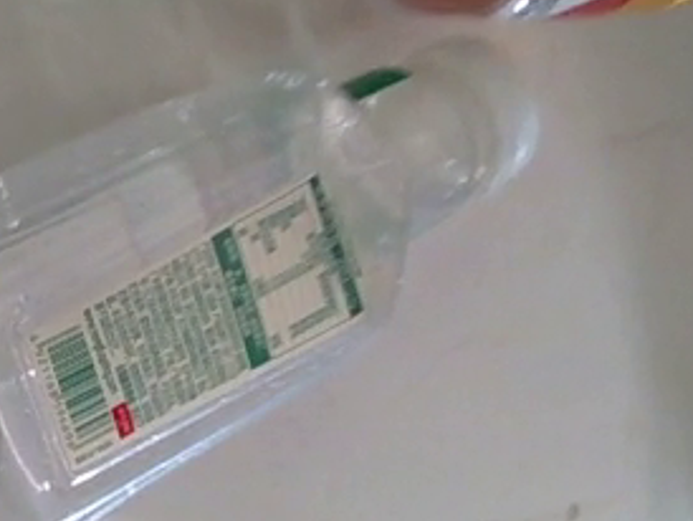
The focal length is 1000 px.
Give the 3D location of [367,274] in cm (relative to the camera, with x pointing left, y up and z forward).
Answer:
(-0.4, -0.3, 20.3)

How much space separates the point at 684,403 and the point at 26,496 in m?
0.307

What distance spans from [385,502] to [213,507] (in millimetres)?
64

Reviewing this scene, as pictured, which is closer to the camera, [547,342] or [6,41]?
[6,41]

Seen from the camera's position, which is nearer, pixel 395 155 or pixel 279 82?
pixel 395 155

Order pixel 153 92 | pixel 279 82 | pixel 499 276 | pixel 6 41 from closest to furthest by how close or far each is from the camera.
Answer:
pixel 6 41 → pixel 153 92 → pixel 279 82 → pixel 499 276

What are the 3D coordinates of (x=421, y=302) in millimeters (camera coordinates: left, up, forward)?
(-21, -12, 298)

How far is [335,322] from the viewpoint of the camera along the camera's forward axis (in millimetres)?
194

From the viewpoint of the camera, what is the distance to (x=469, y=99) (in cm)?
23.9

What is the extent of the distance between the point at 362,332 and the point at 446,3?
3.65 inches

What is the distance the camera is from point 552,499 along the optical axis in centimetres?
35.5

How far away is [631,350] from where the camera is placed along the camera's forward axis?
373 millimetres

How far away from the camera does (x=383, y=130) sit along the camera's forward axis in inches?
8.71

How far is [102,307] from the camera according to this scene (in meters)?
0.158

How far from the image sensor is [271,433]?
0.267 meters

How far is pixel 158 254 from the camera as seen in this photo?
0.166 meters

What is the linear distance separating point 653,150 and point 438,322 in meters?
0.112
